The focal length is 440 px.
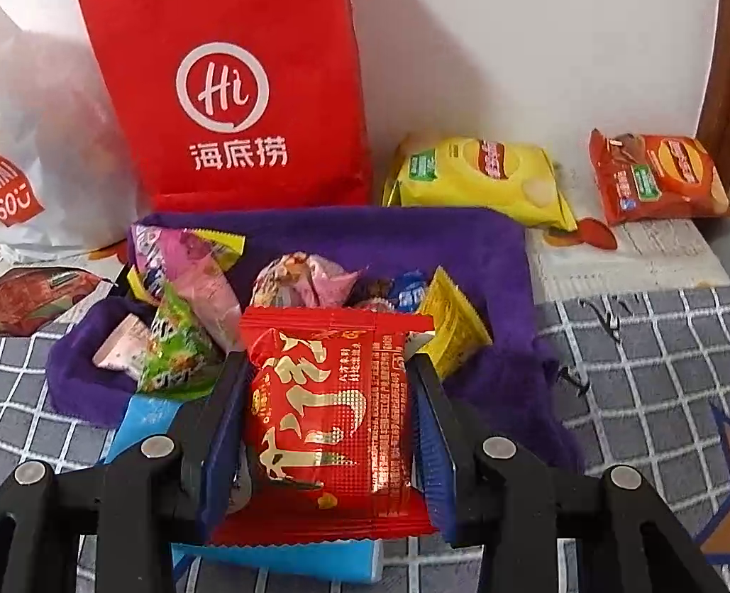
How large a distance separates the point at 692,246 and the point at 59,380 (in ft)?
1.972

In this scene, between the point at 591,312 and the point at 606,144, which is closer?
the point at 591,312

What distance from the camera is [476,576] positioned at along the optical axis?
20.5cm

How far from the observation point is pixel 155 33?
0.911 feet

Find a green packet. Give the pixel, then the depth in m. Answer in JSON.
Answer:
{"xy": [177, 360], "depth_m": 0.266}

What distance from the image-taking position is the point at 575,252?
377 mm

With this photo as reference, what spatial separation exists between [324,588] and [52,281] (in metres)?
0.209

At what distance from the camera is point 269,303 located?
28.4 centimetres

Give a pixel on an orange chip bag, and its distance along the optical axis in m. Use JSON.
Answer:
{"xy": [657, 176], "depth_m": 0.391}

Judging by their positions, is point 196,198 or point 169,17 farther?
point 196,198

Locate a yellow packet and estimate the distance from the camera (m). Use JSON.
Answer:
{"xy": [451, 325], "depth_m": 0.272}

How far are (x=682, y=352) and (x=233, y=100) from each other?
0.428 metres

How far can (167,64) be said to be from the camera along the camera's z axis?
30.1cm

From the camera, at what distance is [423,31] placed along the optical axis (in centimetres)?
38.2

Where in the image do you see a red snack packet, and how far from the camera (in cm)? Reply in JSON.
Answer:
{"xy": [330, 410], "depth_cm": 9.9}

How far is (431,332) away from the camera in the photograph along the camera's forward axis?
0.119 metres

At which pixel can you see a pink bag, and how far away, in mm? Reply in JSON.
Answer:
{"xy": [191, 268], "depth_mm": 303}

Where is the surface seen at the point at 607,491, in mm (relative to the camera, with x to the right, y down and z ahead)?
(46, 38, 68)

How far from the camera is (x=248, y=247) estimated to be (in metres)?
0.395

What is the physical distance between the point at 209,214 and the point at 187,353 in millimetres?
175

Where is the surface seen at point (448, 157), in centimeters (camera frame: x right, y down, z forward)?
(8.4, -13.5, 41.1)

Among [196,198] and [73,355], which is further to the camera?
[196,198]

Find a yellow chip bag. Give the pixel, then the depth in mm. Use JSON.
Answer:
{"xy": [483, 176], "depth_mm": 400}
